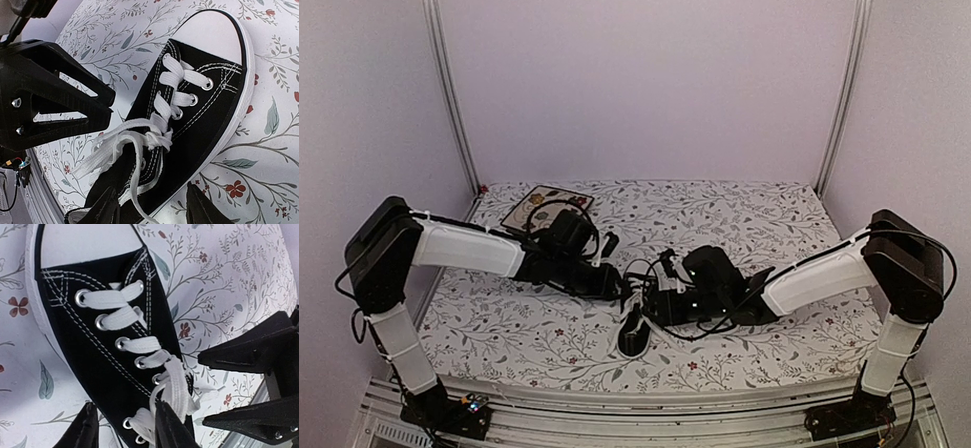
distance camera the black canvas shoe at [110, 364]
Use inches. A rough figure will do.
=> Estimated at 5 inches.
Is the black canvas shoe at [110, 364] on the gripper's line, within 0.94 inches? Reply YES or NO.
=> YES
